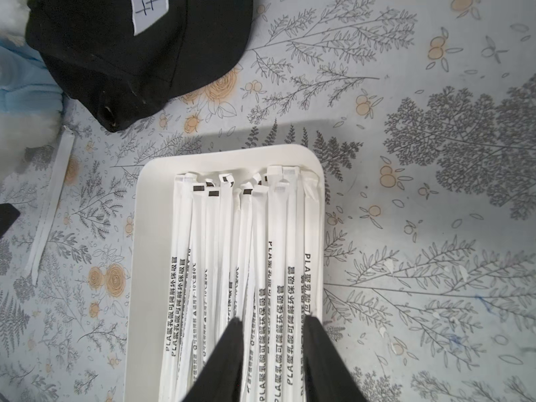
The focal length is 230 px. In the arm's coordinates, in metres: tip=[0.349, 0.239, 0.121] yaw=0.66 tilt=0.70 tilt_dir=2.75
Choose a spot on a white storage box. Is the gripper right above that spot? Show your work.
White storage box: pixel (241, 162)
Spot straight below the gripper: (320, 282)
Error right in the image ≈ -0.064 m
Error up in the image ≈ 0.095 m
Image right, in the arm's axes = (cos(yaw), sin(yaw)) = (cos(0.66), sin(0.66)) = (0.790, 0.613)
Image up, in the arm's axes = (-sin(yaw), cos(yaw)) = (-0.613, 0.790)
Move = error right × image right + error up × image up = -0.064 × (0.790, 0.613) + 0.095 × (-0.613, 0.790) = (-0.109, 0.036) m
New position = tip + move = (0.349, 0.239) + (-0.109, 0.036) = (0.240, 0.275) m
Length of the move = √((-0.109)² + 0.036²) = 0.115 m
Lined up (within 0.02 m)? 0.115 ≥ 0.02, so no
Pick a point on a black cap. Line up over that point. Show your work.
Black cap: pixel (123, 71)
Spot straight below the gripper: (320, 282)
Error right in the image ≈ -0.177 m
Error up in the image ≈ 0.182 m
Image right, in the arm's axes = (cos(yaw), sin(yaw)) = (cos(0.66), sin(0.66)) = (0.790, 0.613)
Image up, in the arm's axes = (-sin(yaw), cos(yaw)) = (-0.613, 0.790)
Move = error right × image right + error up × image up = -0.177 × (0.790, 0.613) + 0.182 × (-0.613, 0.790) = (-0.251, 0.035) m
New position = tip + move = (0.349, 0.239) + (-0.251, 0.035) = (0.098, 0.274) m
Length of the move = √((-0.251)² + 0.035²) = 0.253 m
Already lined up (within 0.02 m)? 0.253 ≥ 0.02, so no
